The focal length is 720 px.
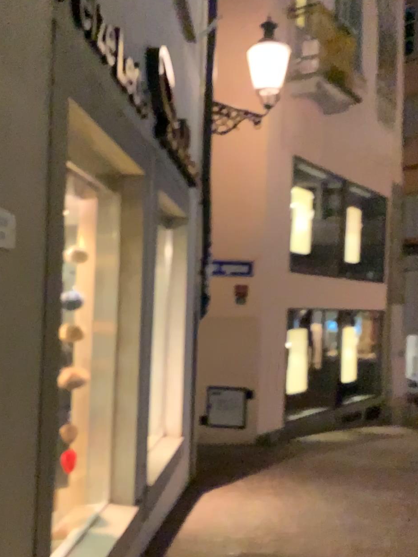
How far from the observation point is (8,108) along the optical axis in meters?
1.91

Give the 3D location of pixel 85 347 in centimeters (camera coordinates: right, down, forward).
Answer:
(-69, 38, 402)

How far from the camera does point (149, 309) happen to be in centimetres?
420

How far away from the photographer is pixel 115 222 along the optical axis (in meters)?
4.07

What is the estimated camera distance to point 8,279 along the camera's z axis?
1980 millimetres

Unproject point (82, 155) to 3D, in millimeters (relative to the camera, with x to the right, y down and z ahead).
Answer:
(-591, -574, 3372)

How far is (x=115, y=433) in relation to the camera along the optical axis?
4.29 m

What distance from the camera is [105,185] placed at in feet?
13.3

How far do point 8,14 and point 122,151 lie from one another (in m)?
1.57

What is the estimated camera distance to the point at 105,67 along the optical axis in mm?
2864

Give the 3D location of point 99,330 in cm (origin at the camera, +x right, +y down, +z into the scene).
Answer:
(-63, 30, 414)

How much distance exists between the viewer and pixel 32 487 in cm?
227

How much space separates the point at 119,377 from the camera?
422 cm
